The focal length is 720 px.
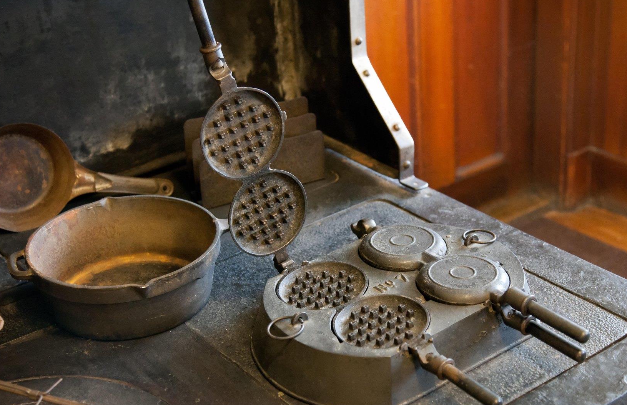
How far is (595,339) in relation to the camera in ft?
3.59

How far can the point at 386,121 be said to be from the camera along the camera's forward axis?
5.35ft

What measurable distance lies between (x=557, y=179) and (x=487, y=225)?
4.18 feet

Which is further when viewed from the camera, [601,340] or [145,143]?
[145,143]

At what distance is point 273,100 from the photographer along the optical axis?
3.85ft

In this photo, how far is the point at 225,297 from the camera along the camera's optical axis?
1.30 metres

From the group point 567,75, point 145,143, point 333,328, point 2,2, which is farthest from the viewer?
point 567,75

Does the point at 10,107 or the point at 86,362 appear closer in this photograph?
the point at 86,362

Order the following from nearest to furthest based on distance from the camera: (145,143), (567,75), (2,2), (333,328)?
(333,328) → (2,2) → (145,143) → (567,75)

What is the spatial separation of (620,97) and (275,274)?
158 cm

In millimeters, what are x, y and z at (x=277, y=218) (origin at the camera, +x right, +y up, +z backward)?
(-61, -27, -1235)

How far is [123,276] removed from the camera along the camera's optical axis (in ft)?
4.43

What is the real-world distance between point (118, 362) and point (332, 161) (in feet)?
2.63

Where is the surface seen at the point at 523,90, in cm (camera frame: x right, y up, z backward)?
(73, 39, -249)

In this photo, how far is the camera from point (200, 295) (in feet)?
4.02

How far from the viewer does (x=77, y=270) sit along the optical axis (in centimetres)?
135

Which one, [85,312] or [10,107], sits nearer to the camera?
[85,312]

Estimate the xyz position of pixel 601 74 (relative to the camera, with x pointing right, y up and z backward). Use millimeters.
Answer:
(968, 431, -2411)

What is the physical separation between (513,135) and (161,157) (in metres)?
1.32

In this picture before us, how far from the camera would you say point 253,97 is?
1169 millimetres

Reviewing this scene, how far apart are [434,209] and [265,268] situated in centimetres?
38

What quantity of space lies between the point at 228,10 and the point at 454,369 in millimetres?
1147

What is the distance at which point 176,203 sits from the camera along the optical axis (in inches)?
53.4
